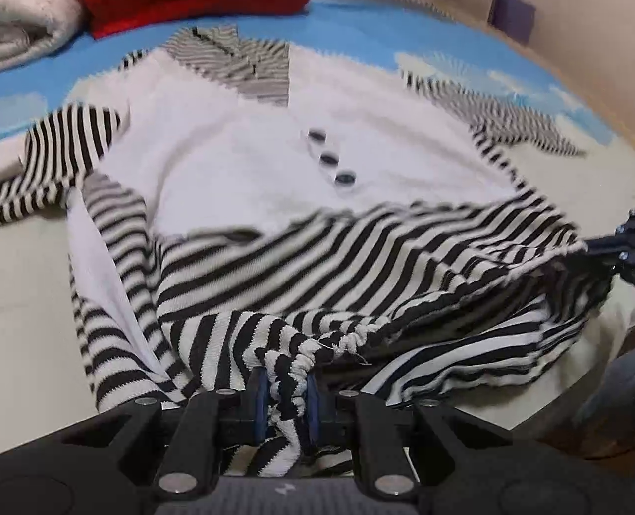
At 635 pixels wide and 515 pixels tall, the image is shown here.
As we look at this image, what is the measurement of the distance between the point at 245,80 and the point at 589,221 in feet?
1.667

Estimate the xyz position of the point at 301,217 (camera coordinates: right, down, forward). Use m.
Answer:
(-0.013, -0.032, 0.298)

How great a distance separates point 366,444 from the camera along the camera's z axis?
7.4cm

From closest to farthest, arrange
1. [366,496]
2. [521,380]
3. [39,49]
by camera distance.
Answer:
[366,496] → [521,380] → [39,49]

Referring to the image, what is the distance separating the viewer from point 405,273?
0.856 feet

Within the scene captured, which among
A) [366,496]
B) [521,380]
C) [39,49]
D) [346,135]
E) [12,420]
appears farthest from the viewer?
[39,49]

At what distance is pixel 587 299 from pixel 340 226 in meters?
0.209

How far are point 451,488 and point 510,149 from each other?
538mm

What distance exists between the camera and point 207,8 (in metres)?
0.747

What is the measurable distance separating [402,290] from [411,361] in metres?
0.068

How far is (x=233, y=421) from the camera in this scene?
3.70 inches

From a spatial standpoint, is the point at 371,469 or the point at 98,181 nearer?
the point at 371,469

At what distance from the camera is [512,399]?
0.729 ft

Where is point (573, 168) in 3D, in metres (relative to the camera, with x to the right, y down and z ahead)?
(0.428, -0.156, 0.497)

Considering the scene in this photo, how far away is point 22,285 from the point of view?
22.1cm

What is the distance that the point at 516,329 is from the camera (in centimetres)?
21.9

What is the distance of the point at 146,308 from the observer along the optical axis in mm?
208

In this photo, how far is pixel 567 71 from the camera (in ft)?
3.978

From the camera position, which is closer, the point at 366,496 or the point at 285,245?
the point at 366,496

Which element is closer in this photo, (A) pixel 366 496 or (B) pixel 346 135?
(A) pixel 366 496

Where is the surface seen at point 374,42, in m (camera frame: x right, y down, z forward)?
(0.137, -0.495, 0.739)

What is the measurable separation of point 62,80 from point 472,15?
174.3 centimetres

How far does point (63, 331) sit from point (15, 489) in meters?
0.206
